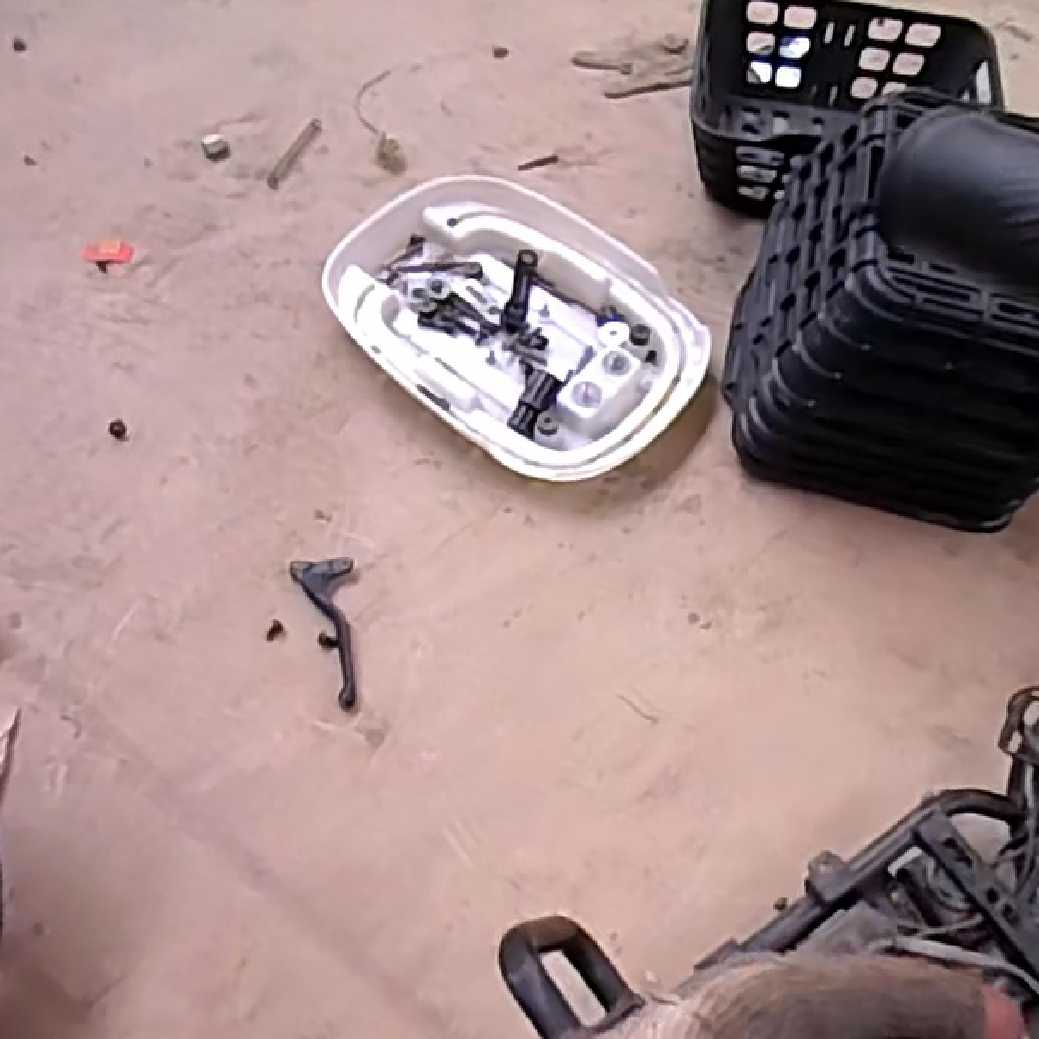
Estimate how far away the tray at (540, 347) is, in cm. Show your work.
Endpoints: (373, 212), (659, 437)
Real span ~ 35.7 cm
Span in the image = sqrt((659 - 373)**2 + (437 - 212)**2) = 364 px
Focal length ~ 1010 px
Depth = focal length * real span / span in the image = 1010 * 35.7 / 364 = 99.1 cm
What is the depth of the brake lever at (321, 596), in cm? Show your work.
Endpoints: (338, 557), (342, 710)
Real span ~ 12.5 cm
Span in the image = sqrt((342 - 338)**2 + (710 - 557)**2) = 153 px
Depth = focal length * real span / span in the image = 1010 * 12.5 / 153 = 82.5 cm
